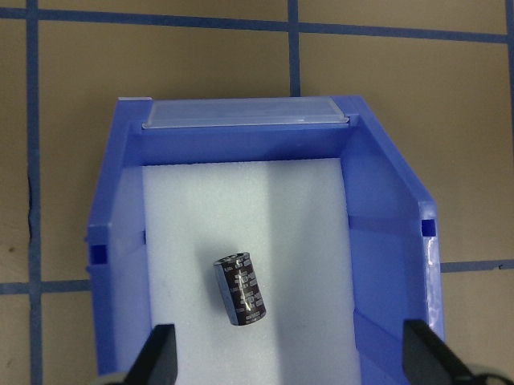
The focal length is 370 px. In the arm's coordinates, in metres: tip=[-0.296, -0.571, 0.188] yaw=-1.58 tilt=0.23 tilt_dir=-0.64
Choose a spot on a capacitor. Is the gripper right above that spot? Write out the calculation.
Capacitor: at (236, 278)
Spot straight below the gripper: (251, 284)
Gap right in the picture ≈ -0.012 m
Gap up in the picture ≈ 0.005 m
Picture right, in the arm's axes = (cos(yaw), sin(yaw)) = (cos(-1.58), sin(-1.58)) = (-0.009, -1.000)
Picture up, in the arm's axes = (-sin(yaw), cos(yaw)) = (1.000, -0.009)
Move = gap right · picture right + gap up · picture up = -0.012 · (-0.009, -1.000) + 0.005 · (1.000, -0.009) = (0.005, 0.012) m
Target = tip + move = (-0.296, -0.571) + (0.005, 0.012) = (-0.291, -0.559) m
Distance to move = √(0.005² + 0.012²) = 0.013 m
Lined up (within 0.02 m)? 0.013 < 0.02, so yes
